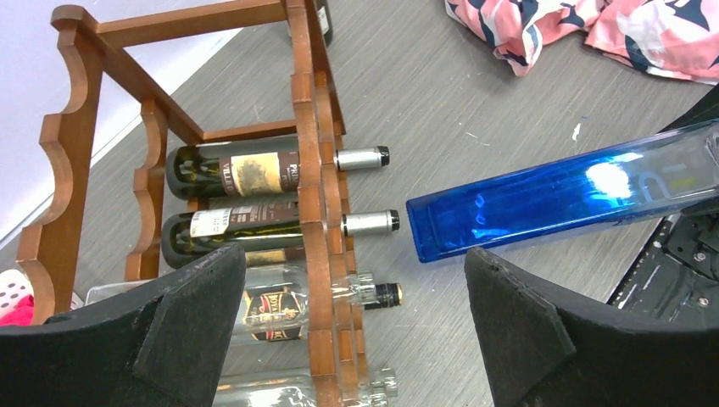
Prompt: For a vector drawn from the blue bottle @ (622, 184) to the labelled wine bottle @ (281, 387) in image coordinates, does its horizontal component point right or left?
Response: left

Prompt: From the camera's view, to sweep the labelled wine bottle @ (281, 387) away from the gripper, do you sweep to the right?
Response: no

